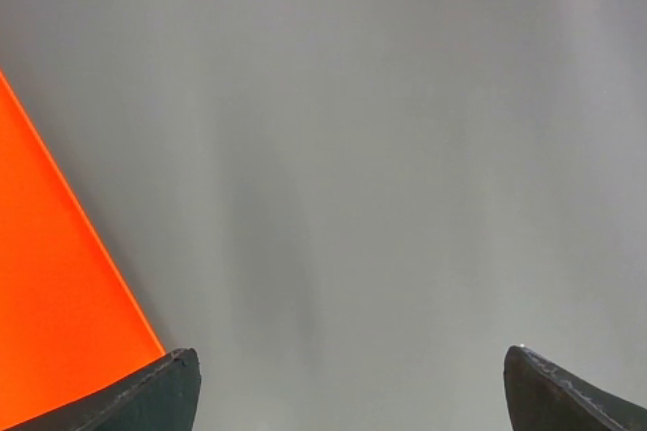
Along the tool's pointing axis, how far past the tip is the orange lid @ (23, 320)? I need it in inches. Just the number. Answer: 2.9
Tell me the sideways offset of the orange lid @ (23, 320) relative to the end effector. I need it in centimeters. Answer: left by 16.0
